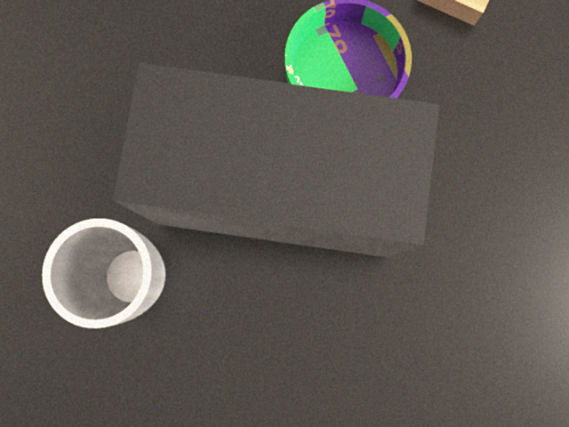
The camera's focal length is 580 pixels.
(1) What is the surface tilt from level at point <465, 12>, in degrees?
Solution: 90
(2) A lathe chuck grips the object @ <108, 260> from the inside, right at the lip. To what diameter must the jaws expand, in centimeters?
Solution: 4
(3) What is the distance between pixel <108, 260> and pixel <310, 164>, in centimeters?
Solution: 13
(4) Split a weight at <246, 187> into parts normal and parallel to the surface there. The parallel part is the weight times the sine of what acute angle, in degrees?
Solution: 0
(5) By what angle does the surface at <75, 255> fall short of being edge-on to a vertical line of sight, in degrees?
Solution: 3
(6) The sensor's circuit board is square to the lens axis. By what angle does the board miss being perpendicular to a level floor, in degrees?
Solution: 82
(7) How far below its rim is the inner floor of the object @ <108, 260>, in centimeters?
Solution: 6
